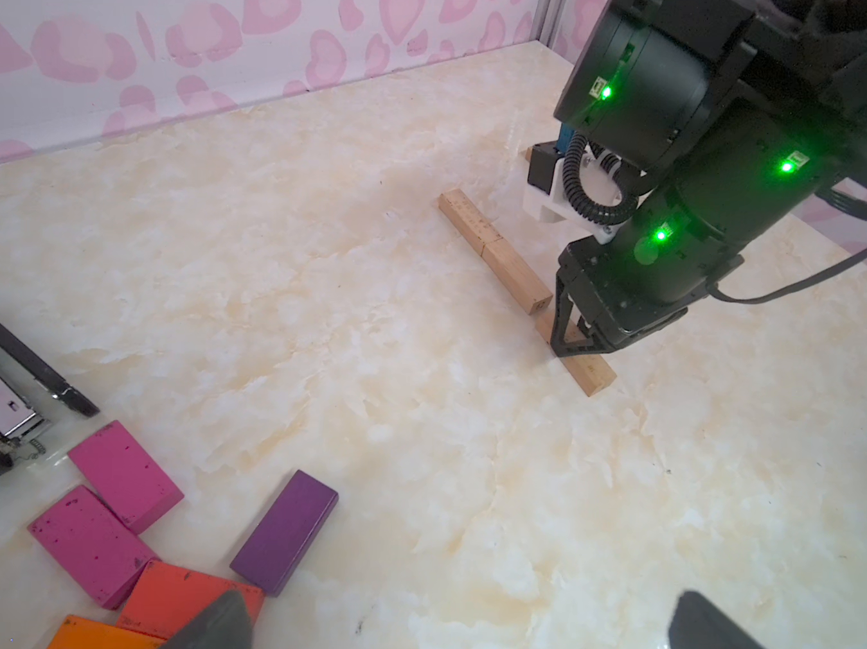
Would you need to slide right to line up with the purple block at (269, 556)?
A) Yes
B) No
B
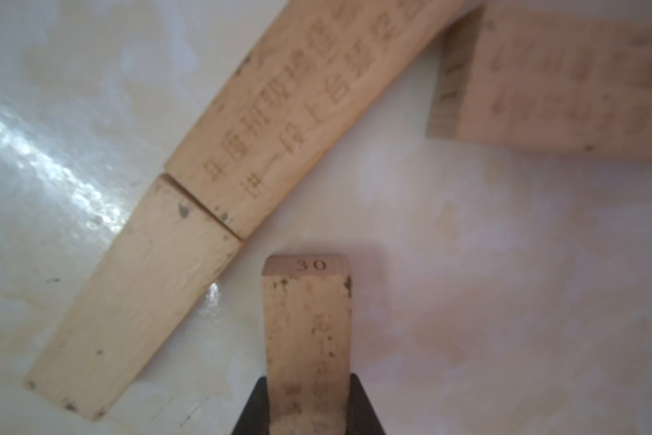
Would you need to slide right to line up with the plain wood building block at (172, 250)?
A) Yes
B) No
B
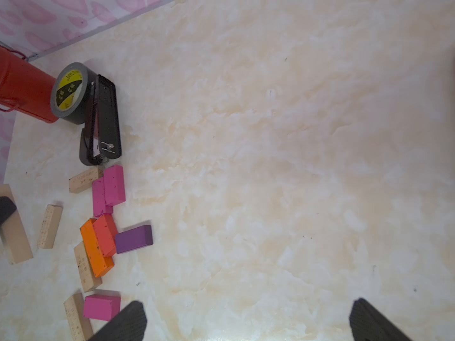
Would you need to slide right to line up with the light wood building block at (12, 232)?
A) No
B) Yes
A
